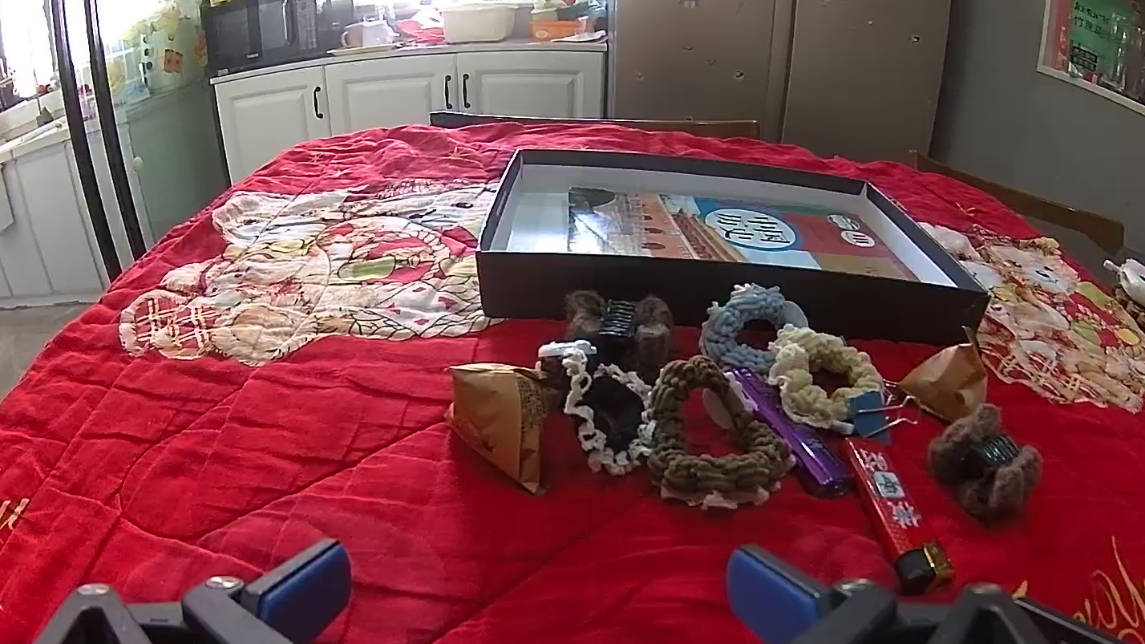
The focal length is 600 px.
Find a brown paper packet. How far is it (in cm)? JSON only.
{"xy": [495, 412], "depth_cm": 21.8}
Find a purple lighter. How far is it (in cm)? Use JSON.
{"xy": [825, 474], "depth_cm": 22.4}
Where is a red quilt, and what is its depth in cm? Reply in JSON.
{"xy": [148, 474], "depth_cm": 23.2}
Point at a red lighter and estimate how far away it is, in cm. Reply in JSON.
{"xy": [923, 568], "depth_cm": 18.0}
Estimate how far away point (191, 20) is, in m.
1.541
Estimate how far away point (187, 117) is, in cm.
170.2
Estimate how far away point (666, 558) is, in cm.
20.1
